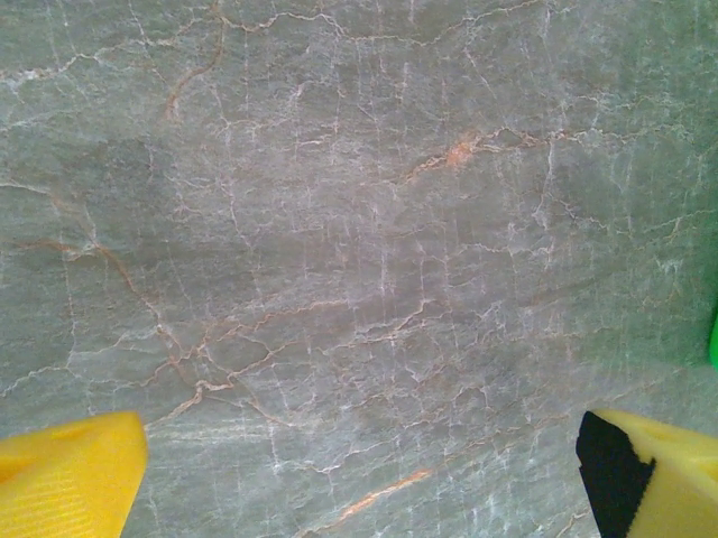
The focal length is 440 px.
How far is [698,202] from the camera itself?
0.305 meters

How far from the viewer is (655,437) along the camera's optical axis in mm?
74

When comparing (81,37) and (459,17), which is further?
(459,17)

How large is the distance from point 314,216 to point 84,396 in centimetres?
10.6

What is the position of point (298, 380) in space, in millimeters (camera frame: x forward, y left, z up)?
(191, 24, -48)

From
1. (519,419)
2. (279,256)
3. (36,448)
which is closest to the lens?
(36,448)

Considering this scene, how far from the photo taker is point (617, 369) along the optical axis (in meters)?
0.301

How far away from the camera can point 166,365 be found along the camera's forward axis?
0.164 metres

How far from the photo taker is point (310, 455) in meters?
0.201

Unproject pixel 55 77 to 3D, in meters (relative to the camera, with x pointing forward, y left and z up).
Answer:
(0.132, 0.090, 0.058)

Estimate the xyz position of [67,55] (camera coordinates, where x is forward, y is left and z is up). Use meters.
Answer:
(0.133, 0.087, 0.065)

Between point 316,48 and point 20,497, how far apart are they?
15.9cm

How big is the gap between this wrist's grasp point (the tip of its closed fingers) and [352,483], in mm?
141

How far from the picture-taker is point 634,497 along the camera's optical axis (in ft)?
0.245

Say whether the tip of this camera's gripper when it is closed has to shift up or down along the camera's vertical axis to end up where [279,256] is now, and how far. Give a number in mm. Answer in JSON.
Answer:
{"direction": "up", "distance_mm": 40}

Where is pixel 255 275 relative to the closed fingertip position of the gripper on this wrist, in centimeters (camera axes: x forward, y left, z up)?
(7.9, 4.0, 3.3)

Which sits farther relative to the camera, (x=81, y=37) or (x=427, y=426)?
(x=427, y=426)

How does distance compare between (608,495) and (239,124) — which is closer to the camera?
(608,495)

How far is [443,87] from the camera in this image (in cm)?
19.4

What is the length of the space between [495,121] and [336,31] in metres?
0.089

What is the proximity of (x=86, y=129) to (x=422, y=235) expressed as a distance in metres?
0.137

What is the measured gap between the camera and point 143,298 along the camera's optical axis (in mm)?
156

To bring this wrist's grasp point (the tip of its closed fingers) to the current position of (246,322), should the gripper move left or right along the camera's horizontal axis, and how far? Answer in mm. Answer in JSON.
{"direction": "left", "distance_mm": 44}

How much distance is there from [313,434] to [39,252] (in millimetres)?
129

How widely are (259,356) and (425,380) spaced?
8.9 centimetres

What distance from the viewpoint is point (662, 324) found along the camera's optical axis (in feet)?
1.036

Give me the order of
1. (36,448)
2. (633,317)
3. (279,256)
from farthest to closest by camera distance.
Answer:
1. (633,317)
2. (279,256)
3. (36,448)
